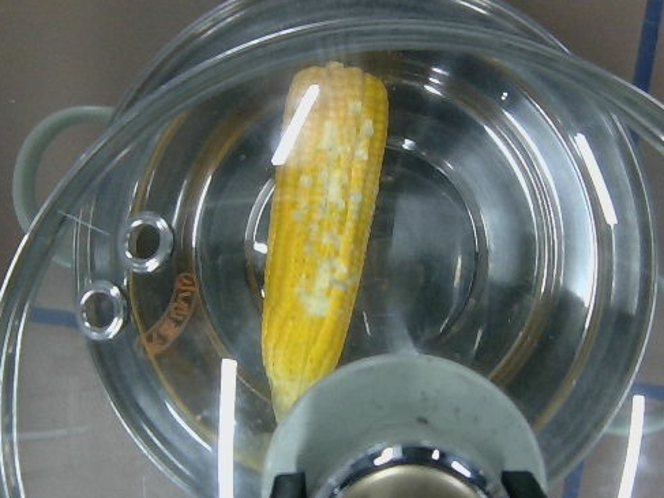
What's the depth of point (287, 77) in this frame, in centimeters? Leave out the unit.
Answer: 28.0
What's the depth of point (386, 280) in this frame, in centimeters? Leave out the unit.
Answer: 32.6
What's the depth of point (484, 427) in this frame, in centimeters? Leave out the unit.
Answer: 14.5
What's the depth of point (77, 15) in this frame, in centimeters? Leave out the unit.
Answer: 39.2
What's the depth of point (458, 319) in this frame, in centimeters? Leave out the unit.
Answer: 33.0
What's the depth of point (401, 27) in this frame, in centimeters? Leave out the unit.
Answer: 17.6
